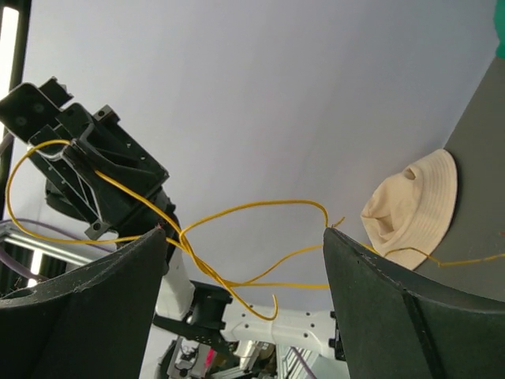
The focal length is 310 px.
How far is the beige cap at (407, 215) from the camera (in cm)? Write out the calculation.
Actual size ≈ 20.5 cm
Edge pixels: (368, 237), (457, 189)
Apparent size = √((457 - 368)² + (237 - 189)²) = 101 px
Depth = focal length × actual size / apparent size = 310 × 20.5 / 101 = 62.9 cm
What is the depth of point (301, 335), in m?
0.504
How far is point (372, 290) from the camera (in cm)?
9.1
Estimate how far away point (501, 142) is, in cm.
50.2
